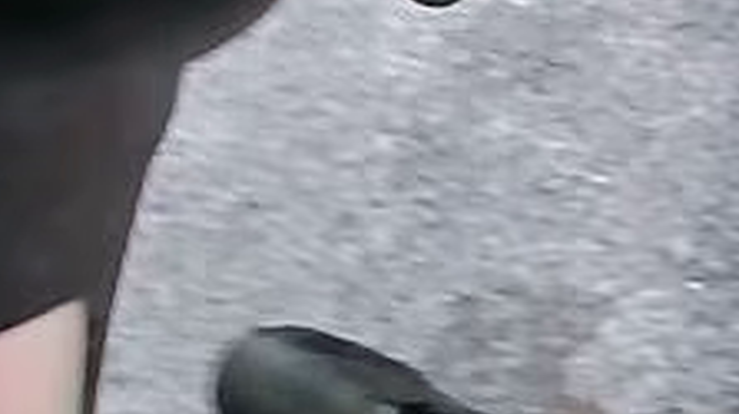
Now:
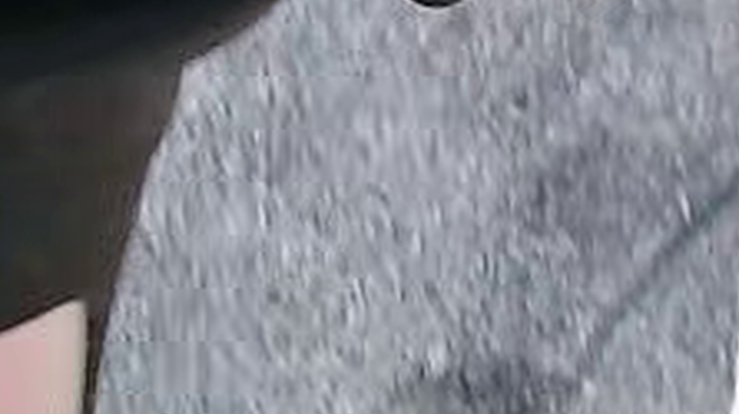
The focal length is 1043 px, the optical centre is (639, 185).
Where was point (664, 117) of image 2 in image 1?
out of view
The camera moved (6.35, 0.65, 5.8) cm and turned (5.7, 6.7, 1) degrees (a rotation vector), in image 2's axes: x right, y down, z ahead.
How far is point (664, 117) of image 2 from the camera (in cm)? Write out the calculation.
In image 1: out of view, so can't triangulate
Estimated depth ≈ 66.7 cm
